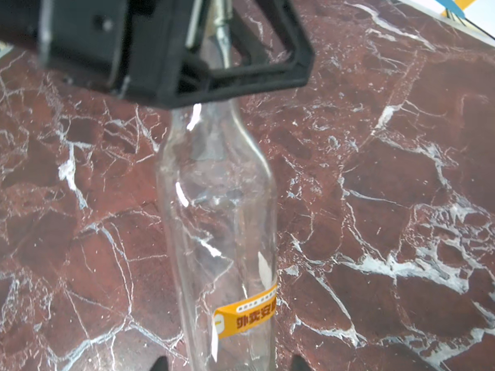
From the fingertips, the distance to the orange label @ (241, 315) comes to 1.9 inches.
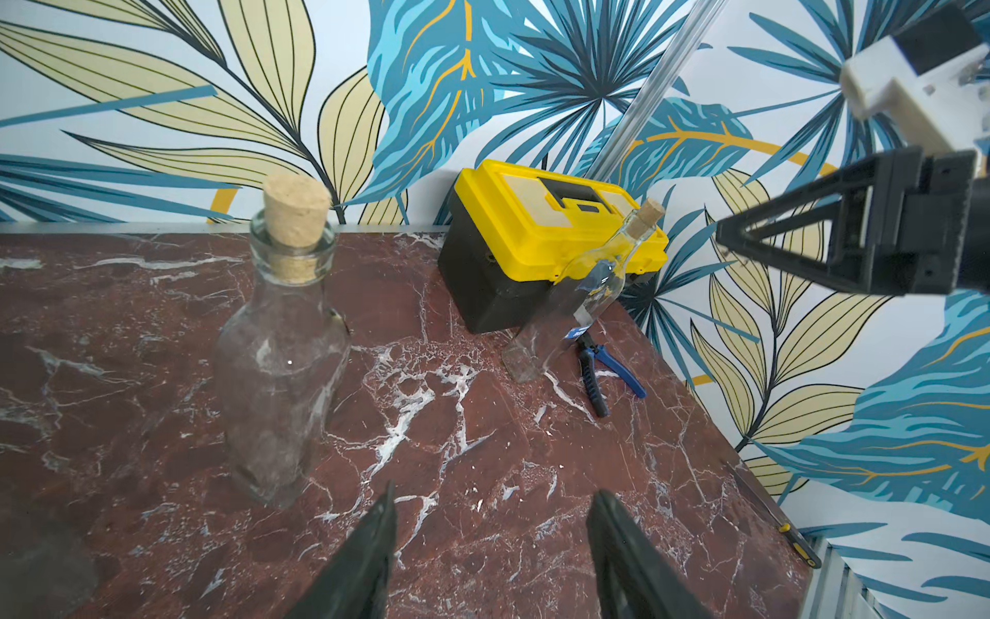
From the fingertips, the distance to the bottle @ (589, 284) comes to 12.5 inches.
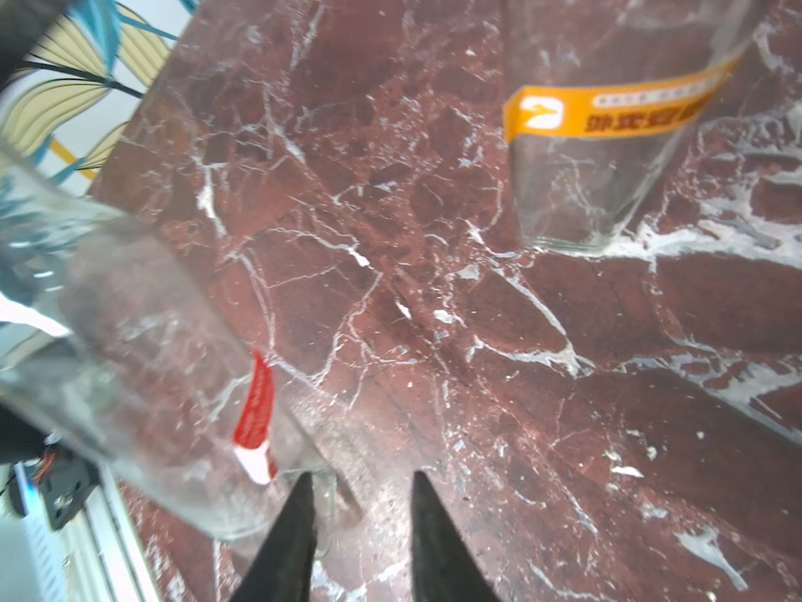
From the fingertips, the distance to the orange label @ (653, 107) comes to 4.9 inches.
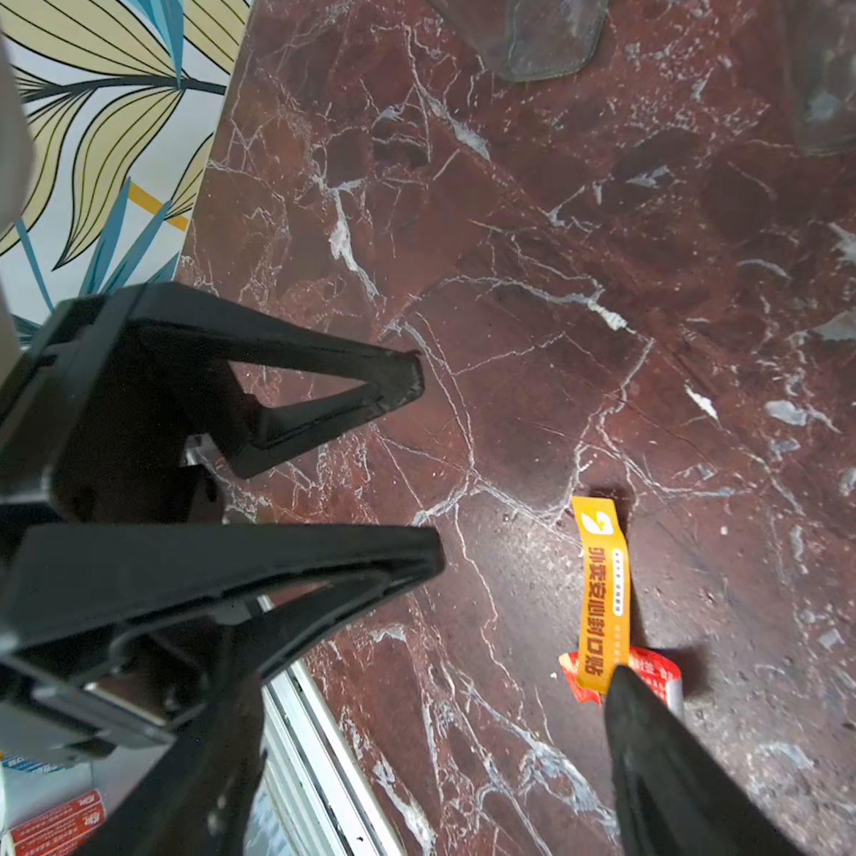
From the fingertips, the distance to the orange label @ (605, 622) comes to 5.8 inches.
